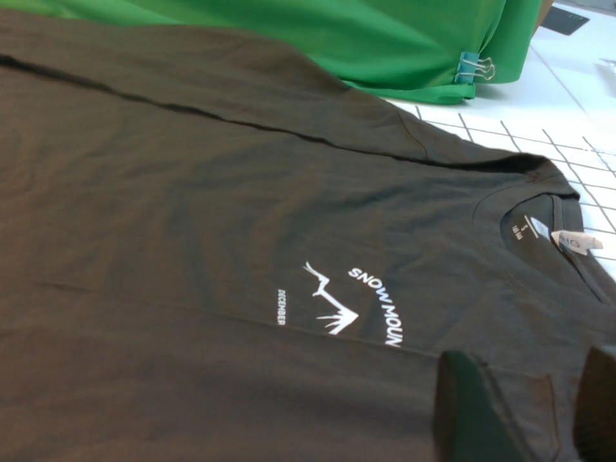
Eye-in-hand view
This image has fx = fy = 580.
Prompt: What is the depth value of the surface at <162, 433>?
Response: The camera is 26.0 centimetres from the surface at <162, 433>.

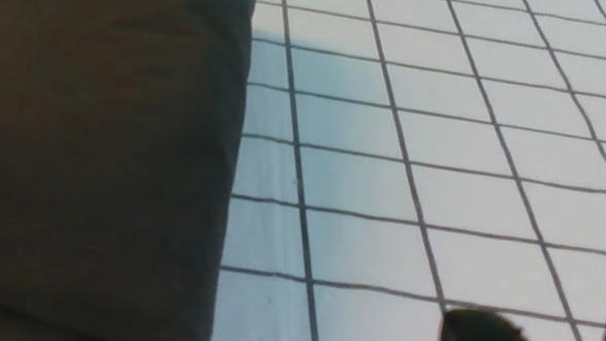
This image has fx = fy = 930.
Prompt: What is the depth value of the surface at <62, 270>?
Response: The camera is 26.2 centimetres from the surface at <62, 270>.

